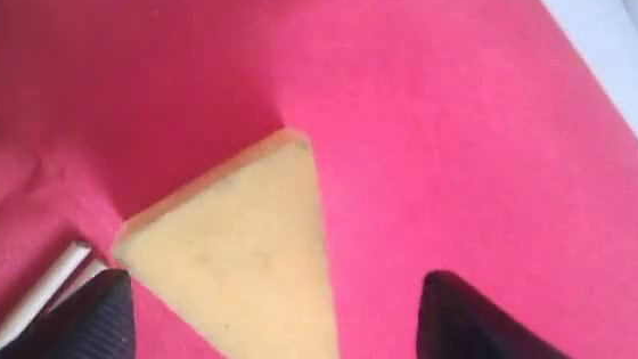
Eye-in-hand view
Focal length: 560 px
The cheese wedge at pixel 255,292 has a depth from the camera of 12 cm.
